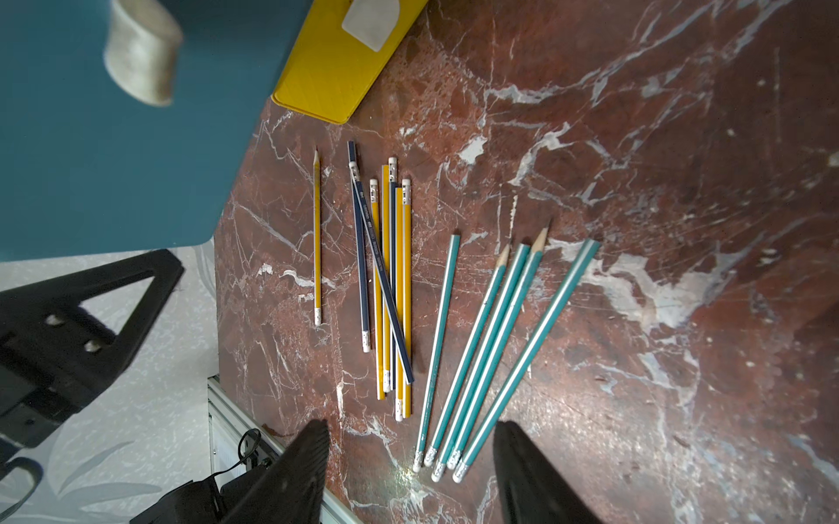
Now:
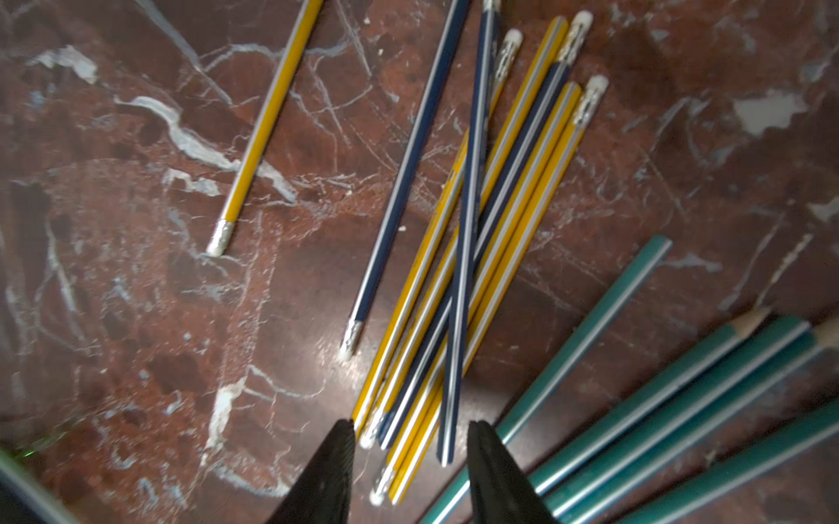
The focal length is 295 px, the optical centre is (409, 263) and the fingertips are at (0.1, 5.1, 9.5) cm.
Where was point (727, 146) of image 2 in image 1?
[464, 175]
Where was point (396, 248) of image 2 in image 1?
[371, 290]
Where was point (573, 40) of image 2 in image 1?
[390, 171]
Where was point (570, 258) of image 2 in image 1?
[429, 261]
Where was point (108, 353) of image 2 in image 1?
[301, 386]
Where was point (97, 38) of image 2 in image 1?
[269, 256]
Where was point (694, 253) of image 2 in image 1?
[473, 232]
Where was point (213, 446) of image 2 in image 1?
[342, 416]
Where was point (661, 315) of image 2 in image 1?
[473, 270]
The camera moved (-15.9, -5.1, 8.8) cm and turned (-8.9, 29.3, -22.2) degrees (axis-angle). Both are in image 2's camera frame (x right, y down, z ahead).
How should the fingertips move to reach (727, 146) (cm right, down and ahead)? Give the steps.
Same point in image 1: (464, 175)
Lens distortion: small
Without the rotation = (464, 175) rotated by (8.9, -29.3, 22.2) degrees = (353, 121)
Parallax in x = 353 - 727 = -374 px
Pixels from centre = 353 - 409 = -56 px
Depth = (focal length · move right - pixels from centre · move ahead) / parallax = (295 · (-15.9) - (-56) · 8.8) / (-374) = (-4690.5 - (-492.8)) / (-374) = -4197.7 / (-374) = 11.2 cm
Right of the camera ≈ 12.1 cm
Down from the camera ≈ -4.2 cm
From the fingertips = (right, down, depth) - fingertips = (12.1, -4.2, 11.2) - (0.1, 5.1, 9.5) = (12.0, -9.3, 1.7) cm
Would the fingertips close on that exact spot? no
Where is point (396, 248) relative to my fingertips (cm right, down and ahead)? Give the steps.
Same point in image 1: (371, 290)
Lens distortion: small
Without the rotation = (371, 290) rotated by (8.9, -29.3, 22.2) degrees = (194, 190)
Parallax in x = 194 - 396 = -202 px
Pixels from centre = 194 - 409 = -215 px
Depth = (focal length · move right - pixels from centre · move ahead) / parallax = (295 · (-15.9) - (-215) · 8.8) / (-202) = (-4690.5 - (-1892)) / (-202) = -2798.5 / (-202) = 13.9 cm
Right of the camera = (x - centre x) · depth / focal length = (396 - 409) · 13.9 / 295 = -0.6 cm
Down from the camera = (y - centre y) · depth / focal length = (248 - 263) · 13.9 / 295 = -0.7 cm
From the fingertips = (right, down, depth) - fingertips = (-0.6, -0.7, 13.9) - (0.1, 5.1, 9.5) = (-0.7, -5.8, 4.4) cm
Would the fingertips close on that exact spot? no
